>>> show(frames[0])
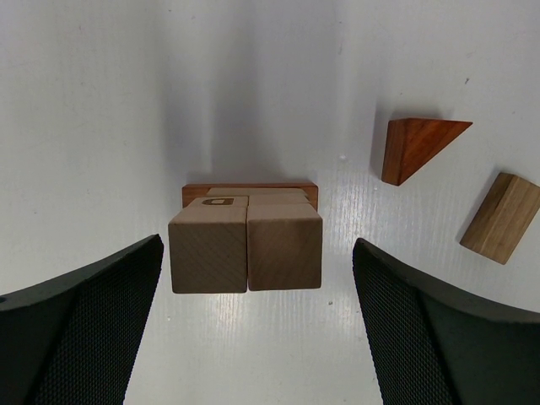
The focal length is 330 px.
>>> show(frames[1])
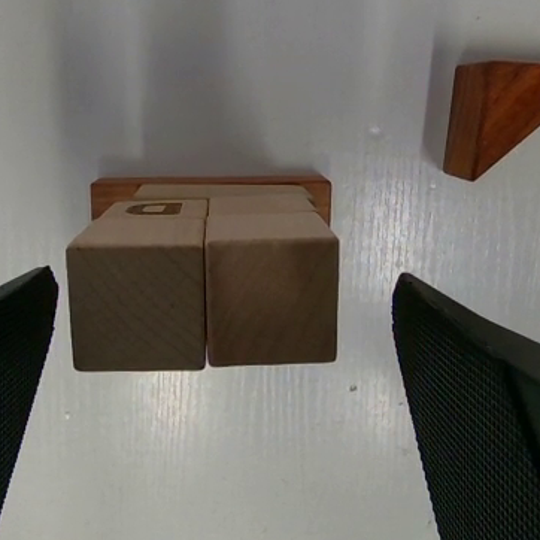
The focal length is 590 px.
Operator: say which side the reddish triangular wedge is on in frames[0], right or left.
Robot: Right.
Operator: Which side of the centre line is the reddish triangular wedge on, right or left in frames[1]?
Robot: Right.
